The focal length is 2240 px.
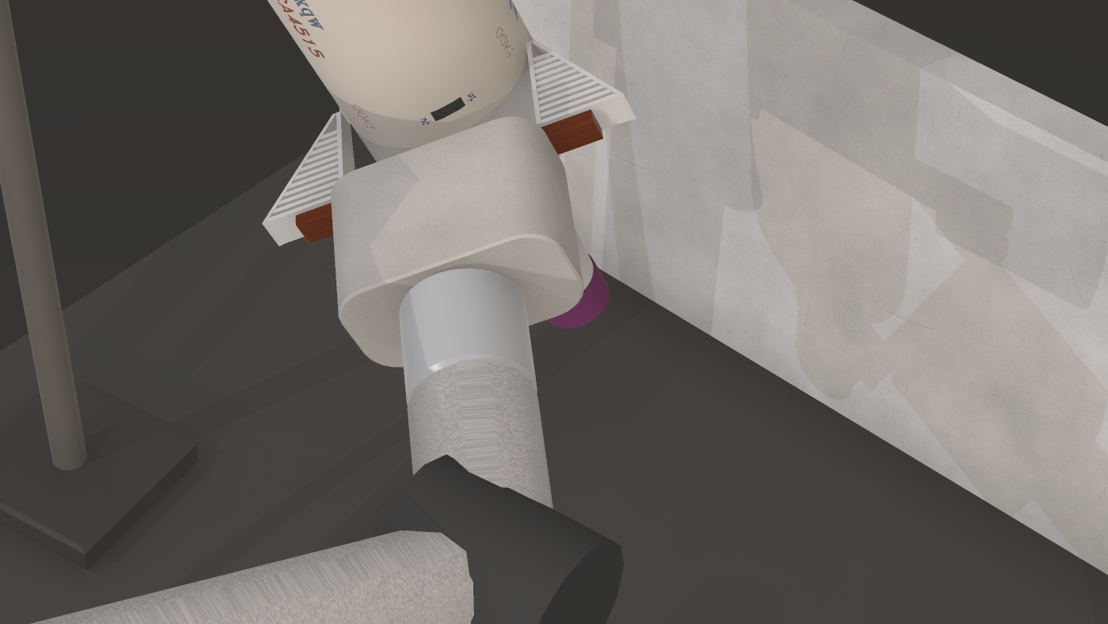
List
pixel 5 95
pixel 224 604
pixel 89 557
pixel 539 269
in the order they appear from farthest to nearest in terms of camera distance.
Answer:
pixel 89 557
pixel 5 95
pixel 539 269
pixel 224 604

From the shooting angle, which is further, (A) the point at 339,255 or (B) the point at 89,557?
(B) the point at 89,557

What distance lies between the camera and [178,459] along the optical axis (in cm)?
104.6

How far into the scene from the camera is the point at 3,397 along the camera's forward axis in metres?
1.092

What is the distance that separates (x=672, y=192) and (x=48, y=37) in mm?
1448

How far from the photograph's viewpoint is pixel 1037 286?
37.93 inches

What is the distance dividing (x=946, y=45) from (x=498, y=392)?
178.8 centimetres

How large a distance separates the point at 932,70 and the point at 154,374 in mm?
413

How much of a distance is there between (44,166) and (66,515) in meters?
1.279

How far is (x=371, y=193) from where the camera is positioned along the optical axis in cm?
79.0

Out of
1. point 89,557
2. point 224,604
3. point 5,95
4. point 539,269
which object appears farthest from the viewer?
point 89,557

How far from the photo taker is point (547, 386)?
1106mm

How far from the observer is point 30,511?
3.343 ft

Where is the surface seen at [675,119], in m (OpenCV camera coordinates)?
(0.058, -0.091, 1.067)

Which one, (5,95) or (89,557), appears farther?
(89,557)

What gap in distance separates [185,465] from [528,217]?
354mm

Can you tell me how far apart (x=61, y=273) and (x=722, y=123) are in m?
1.213

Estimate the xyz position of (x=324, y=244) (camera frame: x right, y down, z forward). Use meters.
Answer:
(-0.120, -0.036, 1.178)

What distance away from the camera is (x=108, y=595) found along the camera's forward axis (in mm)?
1004

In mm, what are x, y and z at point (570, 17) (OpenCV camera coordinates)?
(8, -142, 1080)

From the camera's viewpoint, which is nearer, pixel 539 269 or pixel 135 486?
pixel 539 269

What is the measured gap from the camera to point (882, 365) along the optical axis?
1.058 metres

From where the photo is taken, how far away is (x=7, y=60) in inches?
34.56
